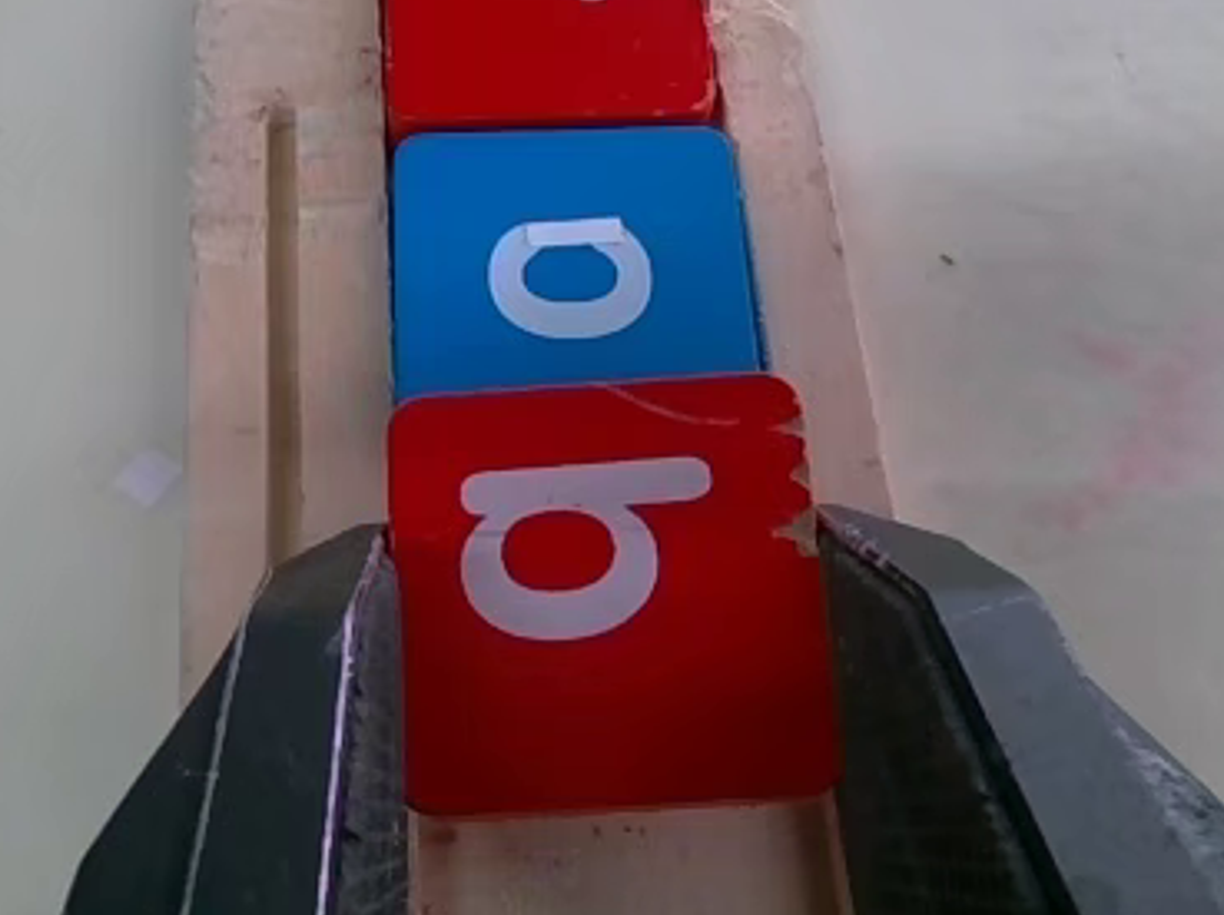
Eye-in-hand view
<question>What is the 3D position of the small blue tile relative to the camera, given as x, y, z in cm with axes x forward, y left, z up?</question>
<answer>[11.5, -0.6, 1.9]</answer>
